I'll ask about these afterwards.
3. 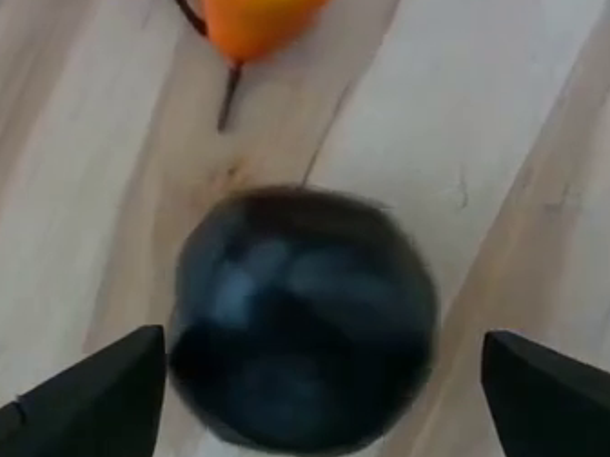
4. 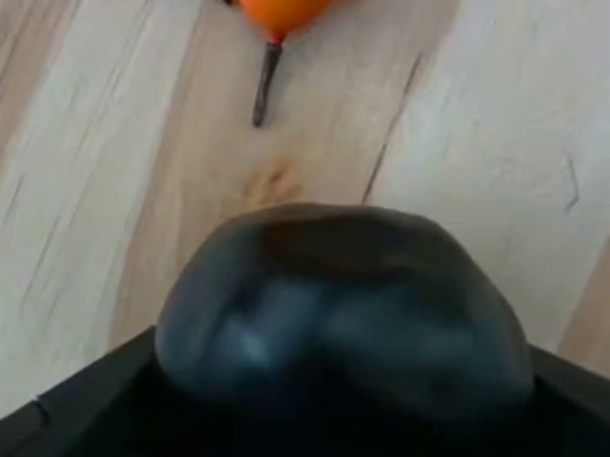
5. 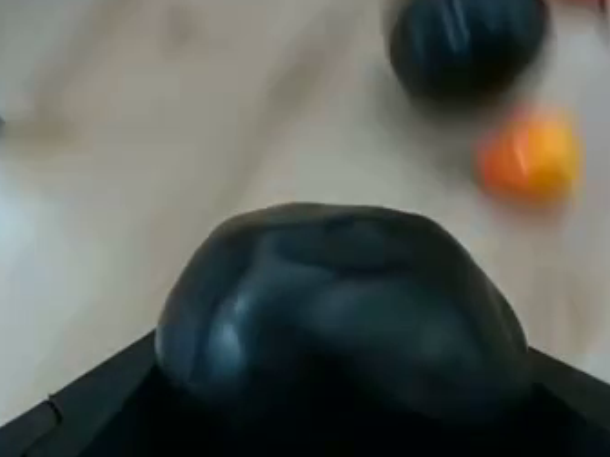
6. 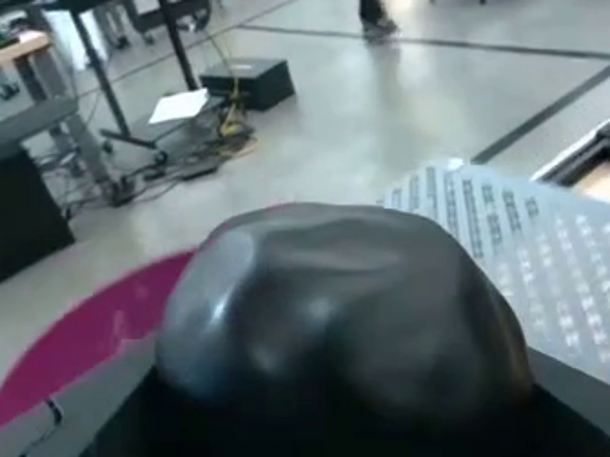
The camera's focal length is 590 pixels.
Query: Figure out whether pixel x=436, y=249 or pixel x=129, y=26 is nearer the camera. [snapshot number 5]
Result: pixel x=436, y=249
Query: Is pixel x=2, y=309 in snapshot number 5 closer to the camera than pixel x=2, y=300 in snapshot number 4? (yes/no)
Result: No.
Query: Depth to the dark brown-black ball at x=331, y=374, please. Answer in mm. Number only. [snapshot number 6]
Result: 71
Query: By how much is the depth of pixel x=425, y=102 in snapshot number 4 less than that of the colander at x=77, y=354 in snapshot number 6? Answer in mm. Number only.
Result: 142
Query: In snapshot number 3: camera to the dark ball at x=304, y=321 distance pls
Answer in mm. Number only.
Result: 92
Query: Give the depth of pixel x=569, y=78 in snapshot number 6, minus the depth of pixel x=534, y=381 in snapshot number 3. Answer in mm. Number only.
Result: 2731
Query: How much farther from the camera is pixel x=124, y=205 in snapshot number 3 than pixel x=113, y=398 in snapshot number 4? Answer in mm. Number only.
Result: 64
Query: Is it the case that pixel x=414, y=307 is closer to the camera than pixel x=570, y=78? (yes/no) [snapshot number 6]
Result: Yes.
